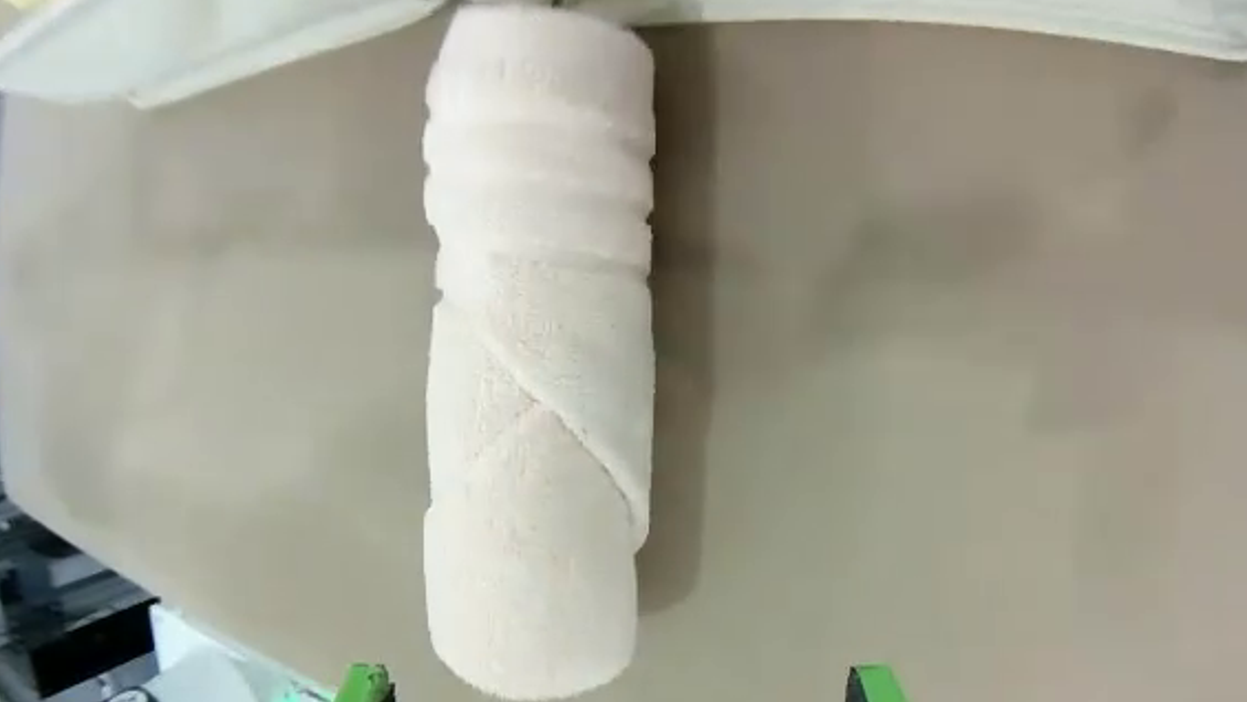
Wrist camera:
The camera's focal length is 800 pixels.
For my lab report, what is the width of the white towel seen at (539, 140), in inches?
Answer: 2.6 inches
